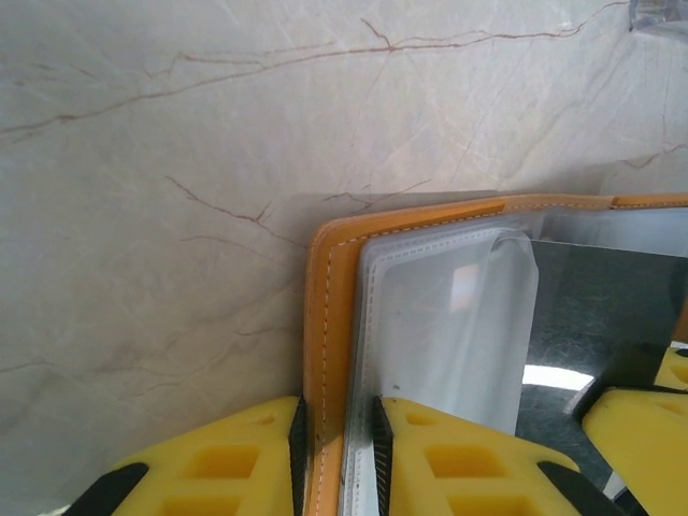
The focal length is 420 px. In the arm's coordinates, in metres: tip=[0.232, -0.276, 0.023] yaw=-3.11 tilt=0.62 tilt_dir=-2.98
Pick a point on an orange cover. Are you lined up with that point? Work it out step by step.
Orange cover: pixel (324, 302)
Going straight down, the gripper lands at: (341, 419)
Error right in the image ≈ -0.004 m
Error up in the image ≈ 0.029 m
Image right, in the arm's axes = (cos(yaw), sin(yaw)) = (cos(-3.11), sin(-3.11)) = (-1.000, -0.032)
Image up, in the arm's axes = (-sin(yaw), cos(yaw)) = (0.032, -1.000)
Move = error right × image right + error up × image up = -0.004 × (-1.000, -0.032) + 0.029 × (0.032, -1.000) = (0.005, -0.029) m
Goal = tip + move = (0.232, -0.276) + (0.005, -0.029) = (0.237, -0.305) m
Distance to move = √(0.005² + (-0.029)²) = 0.029 m
Lined up (within 0.02 m)? 0.029 ≥ 0.02, so no
